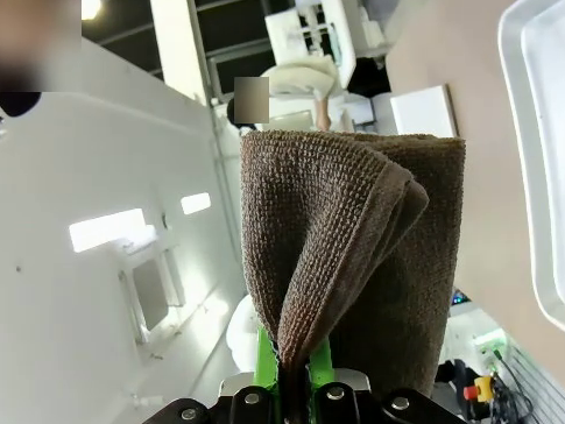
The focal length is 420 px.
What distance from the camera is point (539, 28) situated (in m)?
0.369

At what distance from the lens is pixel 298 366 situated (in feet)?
0.381

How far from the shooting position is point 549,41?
1.182 feet

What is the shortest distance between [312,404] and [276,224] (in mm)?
54

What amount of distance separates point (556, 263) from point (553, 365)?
148 mm

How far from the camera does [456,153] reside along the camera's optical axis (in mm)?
142

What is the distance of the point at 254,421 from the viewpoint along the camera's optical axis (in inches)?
3.49

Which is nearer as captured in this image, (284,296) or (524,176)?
(284,296)

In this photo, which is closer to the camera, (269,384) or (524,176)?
(269,384)

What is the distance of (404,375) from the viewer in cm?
14.2

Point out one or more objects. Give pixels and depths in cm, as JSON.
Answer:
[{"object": "folded brown towel", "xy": [353, 248], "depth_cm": 11.5}]

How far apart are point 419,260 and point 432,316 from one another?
22 mm

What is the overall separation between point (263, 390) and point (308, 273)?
0.035 m

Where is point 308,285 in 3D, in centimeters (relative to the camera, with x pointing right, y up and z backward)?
(0.7, -2.1, -11.8)

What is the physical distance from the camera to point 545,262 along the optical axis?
0.441 metres

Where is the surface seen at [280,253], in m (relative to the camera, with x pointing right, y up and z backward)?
(-0.001, -0.013, -0.129)

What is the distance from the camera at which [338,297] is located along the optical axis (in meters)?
0.116
